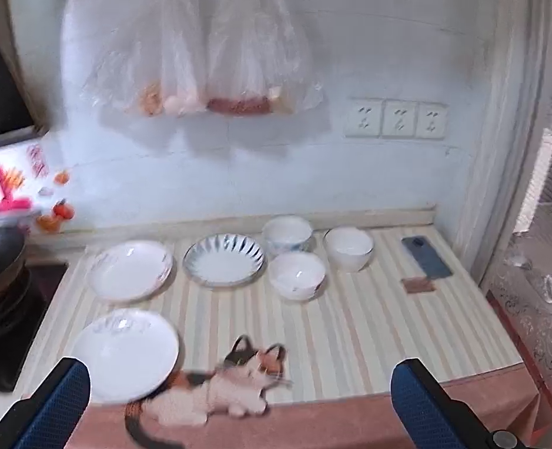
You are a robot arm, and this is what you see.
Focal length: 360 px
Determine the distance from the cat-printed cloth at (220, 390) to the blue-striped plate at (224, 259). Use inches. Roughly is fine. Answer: 14 inches.
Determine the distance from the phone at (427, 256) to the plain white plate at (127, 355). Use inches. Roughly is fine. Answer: 28 inches.
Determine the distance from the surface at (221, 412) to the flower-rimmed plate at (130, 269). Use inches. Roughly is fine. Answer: 17 inches.
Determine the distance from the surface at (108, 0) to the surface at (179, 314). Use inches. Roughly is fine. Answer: 26 inches.
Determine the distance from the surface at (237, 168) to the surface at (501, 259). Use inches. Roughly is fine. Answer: 28 inches.
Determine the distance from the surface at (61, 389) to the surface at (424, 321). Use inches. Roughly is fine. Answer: 28 inches.
